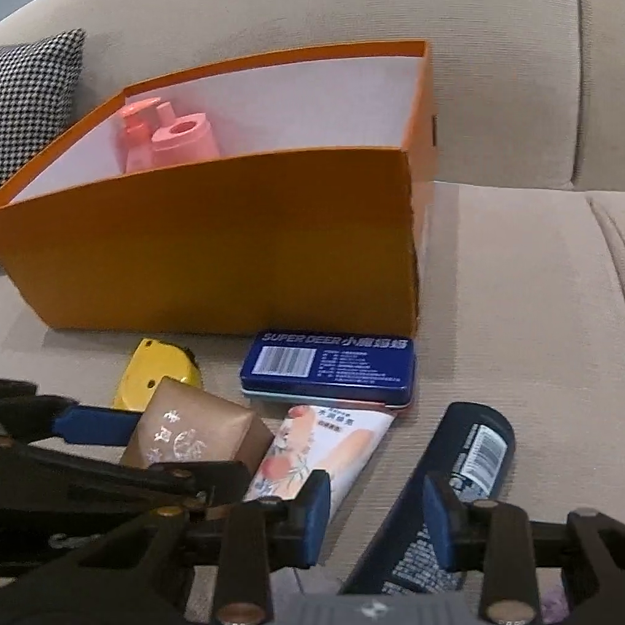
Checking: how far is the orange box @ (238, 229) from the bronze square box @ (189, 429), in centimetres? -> About 9.5 cm.
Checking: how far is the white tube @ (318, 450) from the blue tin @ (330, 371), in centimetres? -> About 4.1 cm.
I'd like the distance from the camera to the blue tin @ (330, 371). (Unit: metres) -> About 0.218 m.
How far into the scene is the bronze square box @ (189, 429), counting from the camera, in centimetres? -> About 18.8 cm.
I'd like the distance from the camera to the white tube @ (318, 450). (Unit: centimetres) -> About 19.5 cm.
